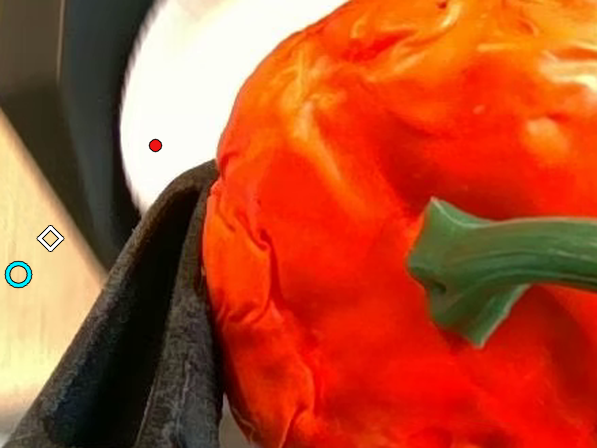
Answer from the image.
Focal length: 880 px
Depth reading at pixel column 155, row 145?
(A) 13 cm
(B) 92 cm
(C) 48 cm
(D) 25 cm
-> (D) 25 cm
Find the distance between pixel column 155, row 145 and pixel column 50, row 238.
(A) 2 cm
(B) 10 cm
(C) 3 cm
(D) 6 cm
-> (D) 6 cm
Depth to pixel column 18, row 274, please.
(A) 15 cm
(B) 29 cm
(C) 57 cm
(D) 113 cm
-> (B) 29 cm
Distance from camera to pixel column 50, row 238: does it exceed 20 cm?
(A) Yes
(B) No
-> (A) Yes
